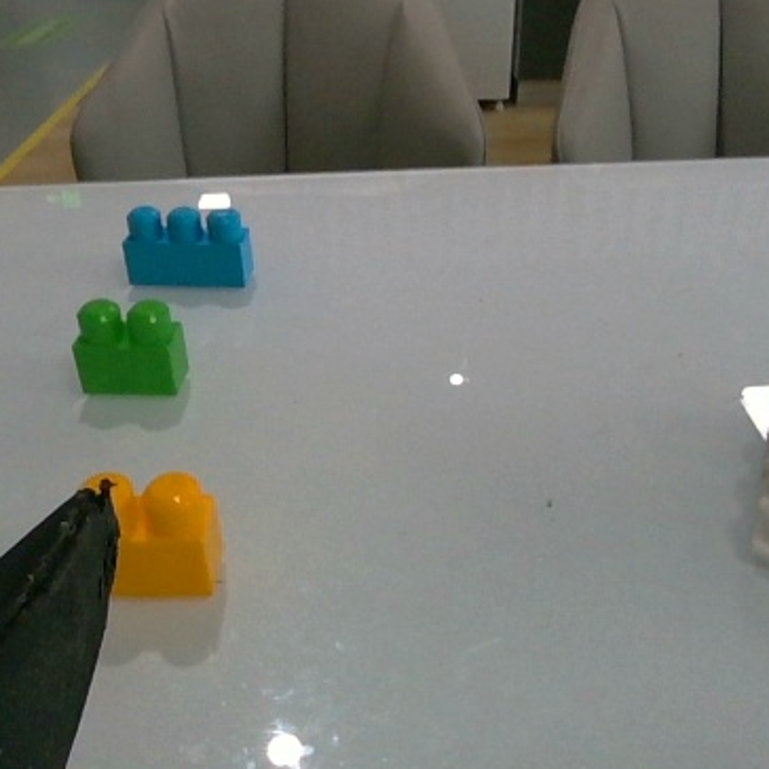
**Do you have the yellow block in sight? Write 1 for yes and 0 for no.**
1

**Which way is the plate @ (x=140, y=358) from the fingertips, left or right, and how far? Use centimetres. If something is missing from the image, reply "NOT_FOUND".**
NOT_FOUND

